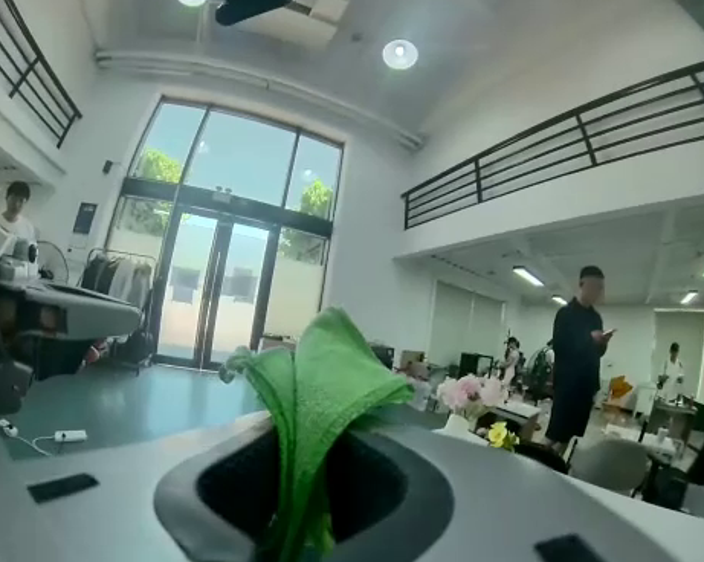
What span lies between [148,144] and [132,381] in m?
3.543

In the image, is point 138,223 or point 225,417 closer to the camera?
point 225,417

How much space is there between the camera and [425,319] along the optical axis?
4.433 metres

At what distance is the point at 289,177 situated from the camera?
3.575 metres

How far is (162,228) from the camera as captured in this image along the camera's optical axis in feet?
8.488

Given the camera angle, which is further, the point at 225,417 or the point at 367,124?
the point at 367,124

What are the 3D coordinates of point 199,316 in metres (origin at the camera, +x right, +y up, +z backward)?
(-2.161, -0.500, -2.785)

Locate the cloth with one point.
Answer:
(316, 367)

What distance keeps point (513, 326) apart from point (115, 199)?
9081 millimetres

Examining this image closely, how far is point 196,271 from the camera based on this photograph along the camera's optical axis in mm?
2810

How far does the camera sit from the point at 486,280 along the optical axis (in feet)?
18.046

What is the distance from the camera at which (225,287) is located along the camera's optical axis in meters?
3.000

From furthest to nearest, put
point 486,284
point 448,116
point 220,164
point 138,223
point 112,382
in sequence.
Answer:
point 486,284 → point 448,116 → point 220,164 → point 138,223 → point 112,382

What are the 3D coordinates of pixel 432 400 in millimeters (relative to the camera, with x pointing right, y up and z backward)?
(1402, -1953, -3529)

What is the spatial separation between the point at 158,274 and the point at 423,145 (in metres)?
5.020

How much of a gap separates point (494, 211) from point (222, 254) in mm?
3634

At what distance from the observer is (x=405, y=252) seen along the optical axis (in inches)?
153.42

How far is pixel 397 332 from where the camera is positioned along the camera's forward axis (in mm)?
4092
